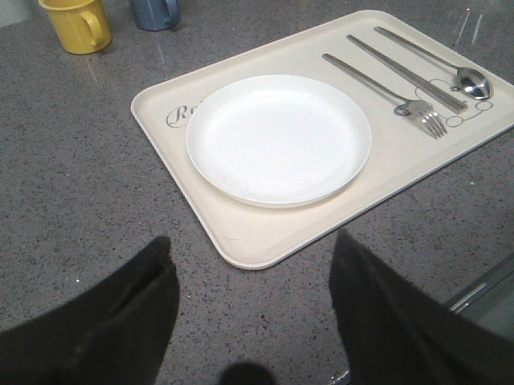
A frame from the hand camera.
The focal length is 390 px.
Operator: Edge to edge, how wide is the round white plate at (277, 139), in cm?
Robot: 18.0 centimetres
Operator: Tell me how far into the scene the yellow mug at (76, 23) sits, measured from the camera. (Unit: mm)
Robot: 489 millimetres
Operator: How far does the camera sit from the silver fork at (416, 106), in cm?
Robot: 42.9 centimetres
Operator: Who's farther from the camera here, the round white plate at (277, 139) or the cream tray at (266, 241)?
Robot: The round white plate
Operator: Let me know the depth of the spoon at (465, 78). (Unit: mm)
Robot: 455 millimetres
